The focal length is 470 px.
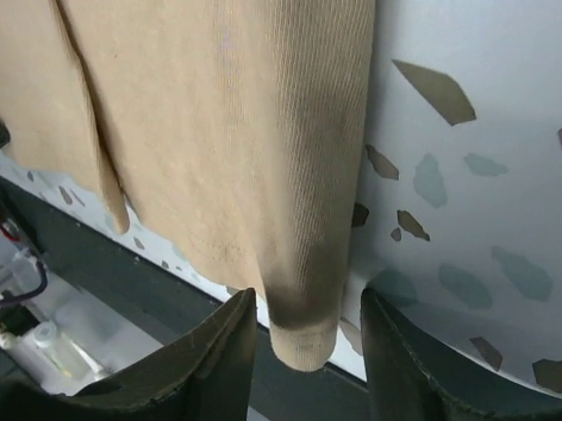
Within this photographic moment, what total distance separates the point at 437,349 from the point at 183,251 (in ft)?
0.421

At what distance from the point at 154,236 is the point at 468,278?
171mm

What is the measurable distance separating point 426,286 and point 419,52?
64 millimetres

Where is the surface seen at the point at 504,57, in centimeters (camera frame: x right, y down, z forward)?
(3.7, -2.5, 7.5)

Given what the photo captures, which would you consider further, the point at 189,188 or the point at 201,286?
the point at 201,286

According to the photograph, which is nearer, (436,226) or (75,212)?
(436,226)

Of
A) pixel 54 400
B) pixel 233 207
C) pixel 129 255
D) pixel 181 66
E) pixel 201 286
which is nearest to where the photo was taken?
pixel 54 400

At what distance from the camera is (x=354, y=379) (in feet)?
0.628

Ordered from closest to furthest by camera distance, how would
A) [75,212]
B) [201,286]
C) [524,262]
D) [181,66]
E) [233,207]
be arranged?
[524,262]
[181,66]
[233,207]
[201,286]
[75,212]

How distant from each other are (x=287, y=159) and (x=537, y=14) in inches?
2.11

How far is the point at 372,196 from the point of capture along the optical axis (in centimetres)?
11.7

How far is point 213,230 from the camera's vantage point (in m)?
0.169

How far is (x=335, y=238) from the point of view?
4.64 inches

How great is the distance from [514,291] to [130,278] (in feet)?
0.860

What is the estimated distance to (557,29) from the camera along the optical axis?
6.8cm

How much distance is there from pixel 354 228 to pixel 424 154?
0.038 meters

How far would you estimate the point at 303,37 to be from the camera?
85 mm

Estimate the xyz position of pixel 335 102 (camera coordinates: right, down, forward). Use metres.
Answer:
(0.011, -0.021, 0.093)

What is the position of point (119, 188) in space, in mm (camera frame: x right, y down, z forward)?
(-70, -9, 210)

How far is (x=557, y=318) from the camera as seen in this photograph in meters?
0.100

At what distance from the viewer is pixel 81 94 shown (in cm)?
16.9

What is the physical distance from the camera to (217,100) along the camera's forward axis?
4.89 inches

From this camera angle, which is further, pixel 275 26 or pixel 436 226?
pixel 436 226
